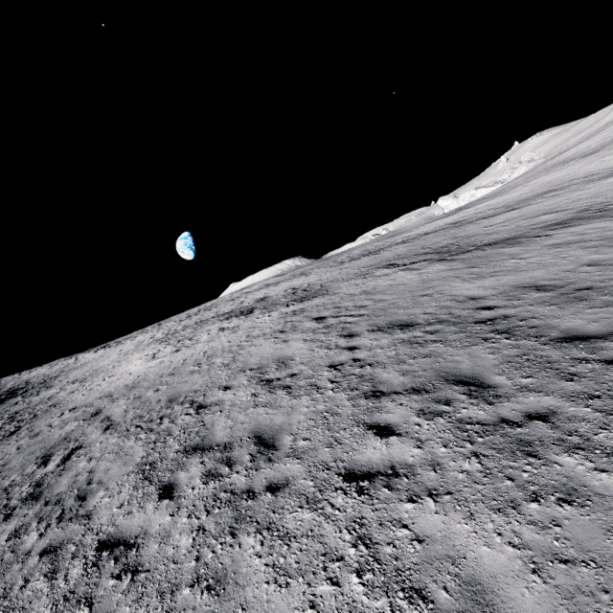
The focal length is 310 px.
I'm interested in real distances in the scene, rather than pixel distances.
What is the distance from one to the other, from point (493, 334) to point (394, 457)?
4.44 metres

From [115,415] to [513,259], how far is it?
17.1 meters

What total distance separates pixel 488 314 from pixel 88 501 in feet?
34.5

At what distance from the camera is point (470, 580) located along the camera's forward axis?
288 centimetres

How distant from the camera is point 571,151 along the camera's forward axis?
178 ft

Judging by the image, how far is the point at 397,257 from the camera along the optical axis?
25.3m

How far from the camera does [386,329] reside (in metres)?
9.98

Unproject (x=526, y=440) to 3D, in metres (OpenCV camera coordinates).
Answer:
(3.00, 1.82, 4.18)

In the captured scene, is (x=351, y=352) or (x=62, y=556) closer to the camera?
(x=62, y=556)

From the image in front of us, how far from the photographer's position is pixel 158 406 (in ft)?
34.1

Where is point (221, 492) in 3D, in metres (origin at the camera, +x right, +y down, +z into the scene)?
(-1.42, 3.13, 5.15)

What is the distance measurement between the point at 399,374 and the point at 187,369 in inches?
411

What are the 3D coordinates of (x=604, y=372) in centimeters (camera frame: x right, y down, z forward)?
(484, 106, 497)

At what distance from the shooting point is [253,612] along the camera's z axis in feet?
10.6

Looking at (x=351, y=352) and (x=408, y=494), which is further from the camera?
(x=351, y=352)

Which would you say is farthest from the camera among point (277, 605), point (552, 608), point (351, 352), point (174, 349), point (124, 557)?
point (174, 349)

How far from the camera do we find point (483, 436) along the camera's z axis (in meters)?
4.48

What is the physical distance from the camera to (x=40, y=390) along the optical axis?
29.8 meters

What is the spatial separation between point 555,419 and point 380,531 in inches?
117

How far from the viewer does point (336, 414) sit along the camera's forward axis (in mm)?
6266

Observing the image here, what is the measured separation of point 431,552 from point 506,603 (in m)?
0.71

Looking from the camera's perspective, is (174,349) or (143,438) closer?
(143,438)

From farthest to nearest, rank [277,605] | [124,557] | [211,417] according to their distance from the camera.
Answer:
[211,417] > [124,557] > [277,605]
